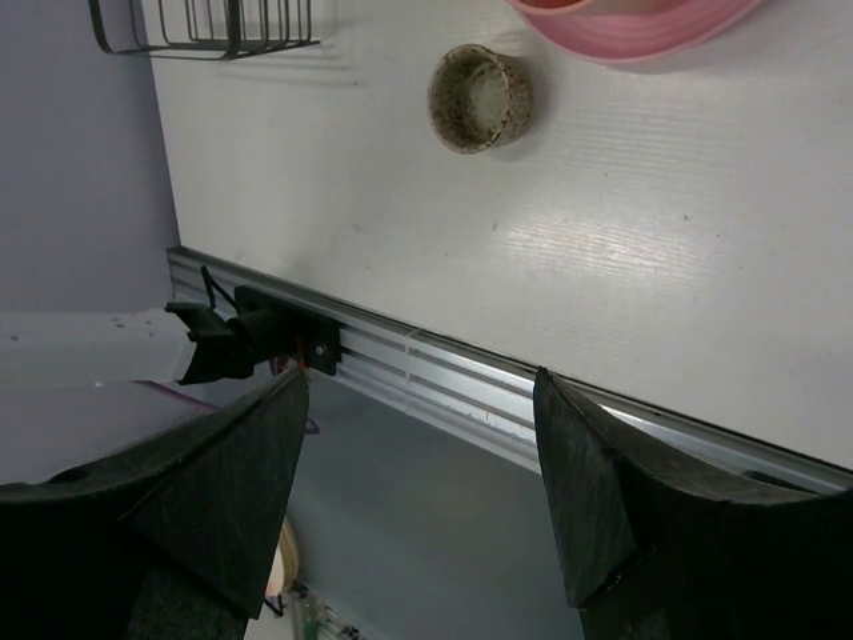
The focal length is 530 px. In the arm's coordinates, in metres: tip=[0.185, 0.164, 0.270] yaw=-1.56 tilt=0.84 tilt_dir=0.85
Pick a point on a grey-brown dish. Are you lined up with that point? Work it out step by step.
Grey-brown dish: at (481, 92)
Going straight down, the gripper lands at: (691, 236)
Gap right in the picture ≈ -0.161 m
Gap up in the picture ≈ 0.091 m
Picture right, in the arm's axes = (cos(yaw), sin(yaw)) = (cos(-1.56), sin(-1.56)) = (0.011, -1.000)
Picture up, in the arm's axes = (-sin(yaw), cos(yaw)) = (1.000, 0.011)
Move = gap right × picture right + gap up × picture up = -0.161 × (0.011, -1.000) + 0.091 × (1.000, 0.011) = (0.089, 0.162) m
Target = tip + move = (0.185, 0.164) + (0.089, 0.162) = (0.274, 0.326) m
Length of the move = √(0.089² + 0.162²) = 0.185 m
Lined up (within 0.02 m)? 0.185 ≥ 0.02, so no
